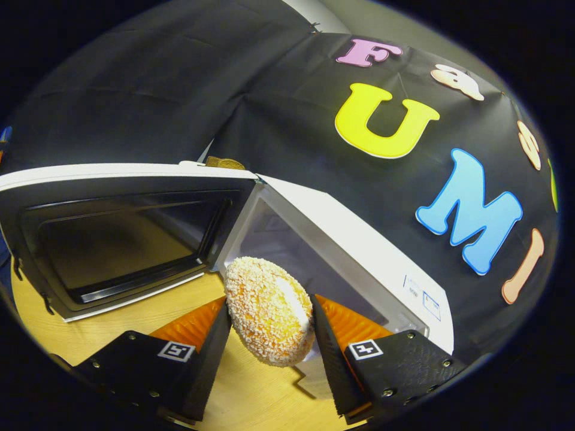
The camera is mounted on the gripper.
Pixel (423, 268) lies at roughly 44.7 cm from the camera.
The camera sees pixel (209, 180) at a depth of 20.3 cm.
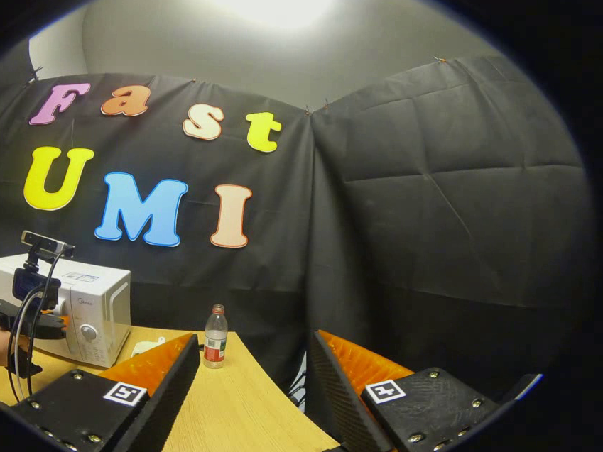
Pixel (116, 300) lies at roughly 38.5 cm from the camera.
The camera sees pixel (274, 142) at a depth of 109.0 cm.
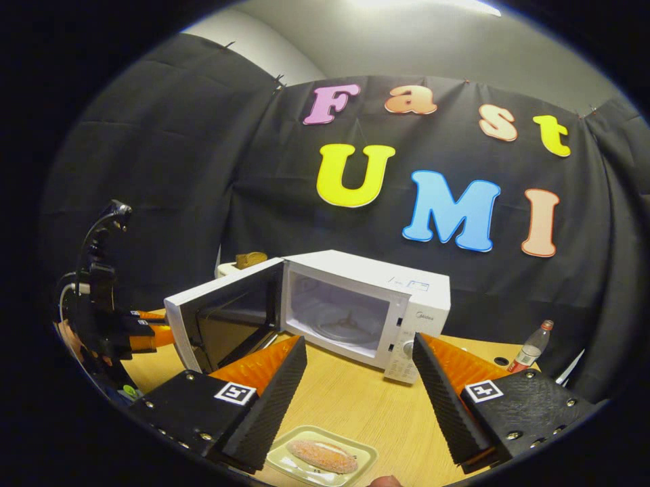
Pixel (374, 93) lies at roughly 84.3 cm from the camera.
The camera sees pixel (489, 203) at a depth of 61.3 cm.
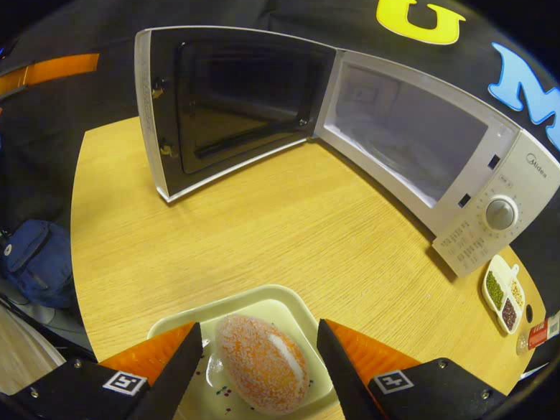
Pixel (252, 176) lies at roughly 32.3 cm from the camera.
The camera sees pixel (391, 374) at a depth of 6.4 cm.
